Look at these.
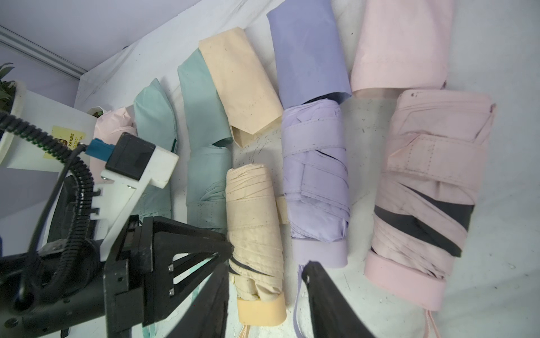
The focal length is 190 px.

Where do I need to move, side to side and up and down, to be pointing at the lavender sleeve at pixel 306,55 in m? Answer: Right by 0.045 m / up by 0.097 m.
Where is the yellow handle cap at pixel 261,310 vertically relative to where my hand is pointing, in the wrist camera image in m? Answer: Down by 0.118 m.
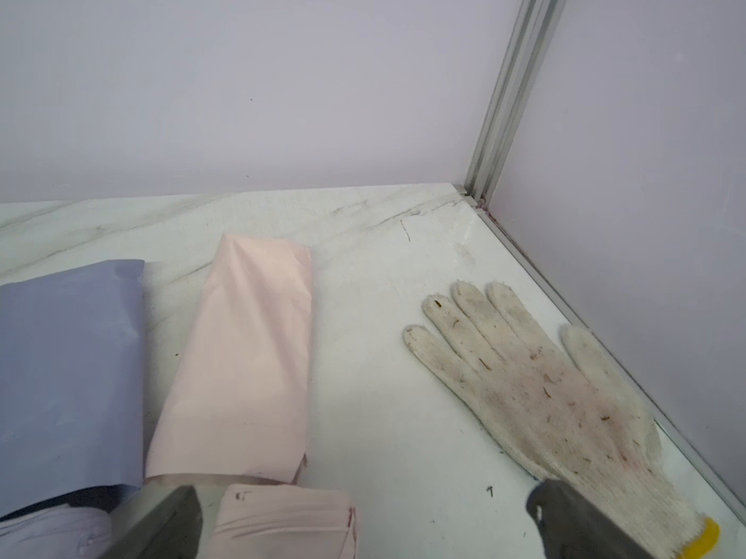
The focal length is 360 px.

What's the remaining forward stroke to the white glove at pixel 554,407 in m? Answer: About 0.142 m.
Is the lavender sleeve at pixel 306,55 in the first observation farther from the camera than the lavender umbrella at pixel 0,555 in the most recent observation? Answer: Yes.
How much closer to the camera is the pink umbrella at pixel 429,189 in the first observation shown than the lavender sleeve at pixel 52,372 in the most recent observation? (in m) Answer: 0.049 m.
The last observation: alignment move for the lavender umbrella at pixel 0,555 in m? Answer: Left by 0.134 m / down by 0.047 m.
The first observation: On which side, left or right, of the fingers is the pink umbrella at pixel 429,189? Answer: Right.
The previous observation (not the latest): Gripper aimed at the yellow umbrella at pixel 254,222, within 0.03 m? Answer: No.
